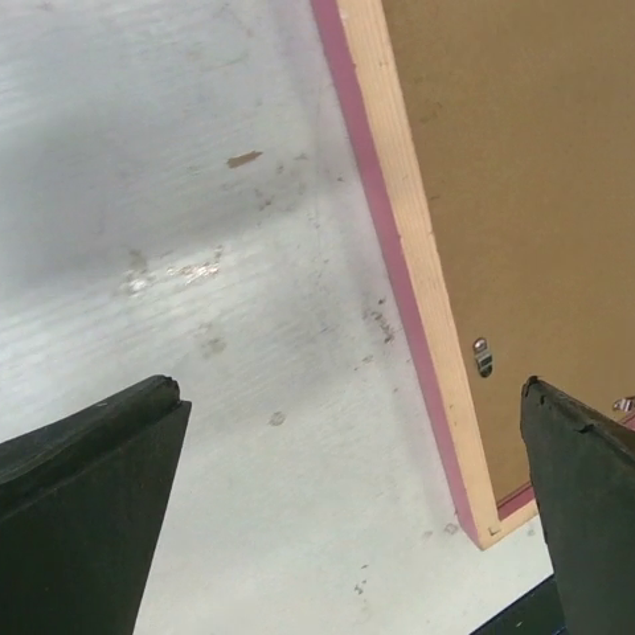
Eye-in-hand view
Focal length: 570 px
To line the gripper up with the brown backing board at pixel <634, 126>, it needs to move 13.1 centimeters right.
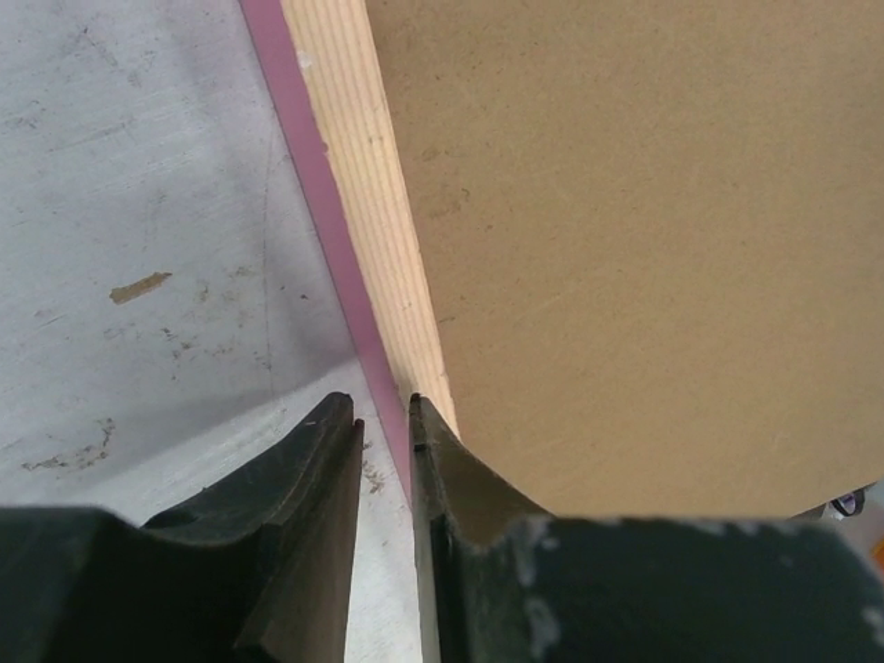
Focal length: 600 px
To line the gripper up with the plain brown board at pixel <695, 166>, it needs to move 9.5 centimeters right.
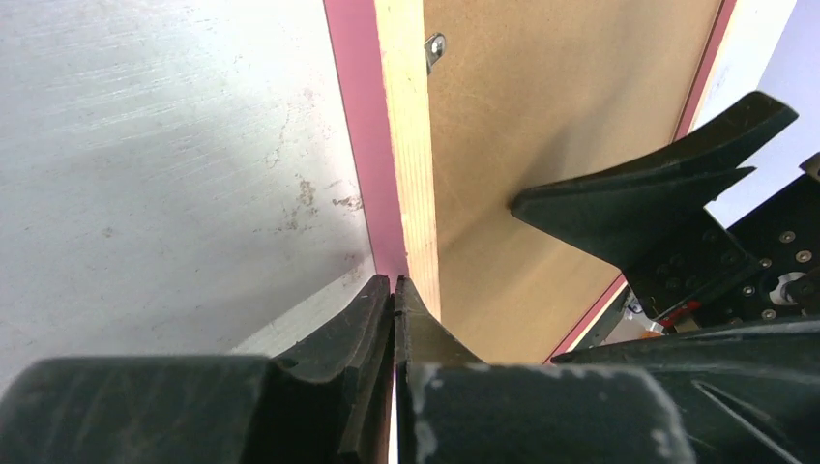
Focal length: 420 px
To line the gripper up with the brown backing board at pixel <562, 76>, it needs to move 7.5 centimeters right.
